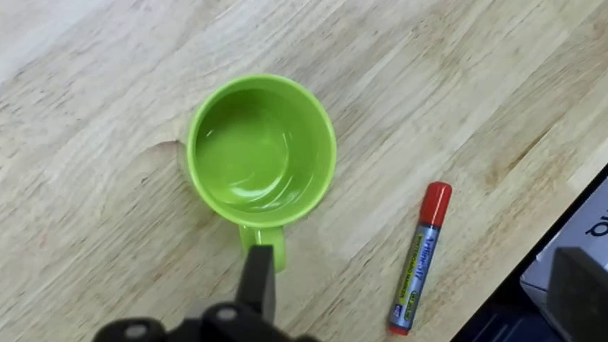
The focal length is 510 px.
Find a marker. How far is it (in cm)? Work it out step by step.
Pixel: (417, 258)
Edges: (396, 333), (441, 182)
Apparent size = √((441 - 396)² + (333 - 182)²) = 158 px
Real size ≈ 12.8 cm
Depth = focal length × real size / apparent size = 510 × 12.8 / 158 = 41.3 cm
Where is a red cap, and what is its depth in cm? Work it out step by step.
Pixel: (435, 203)
Edges: (429, 225), (441, 181)
Apparent size = √((441 - 429)² + (225 - 181)²) = 46 px
Real size ≈ 3.7 cm
Depth = focal length × real size / apparent size = 510 × 3.7 / 46 = 41.0 cm
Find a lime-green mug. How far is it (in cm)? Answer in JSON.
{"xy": [261, 150], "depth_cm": 37.4}
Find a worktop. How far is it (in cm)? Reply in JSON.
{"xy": [45, 231], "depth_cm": 34.0}
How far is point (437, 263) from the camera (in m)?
0.44
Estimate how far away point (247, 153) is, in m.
0.37
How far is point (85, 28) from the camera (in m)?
0.34
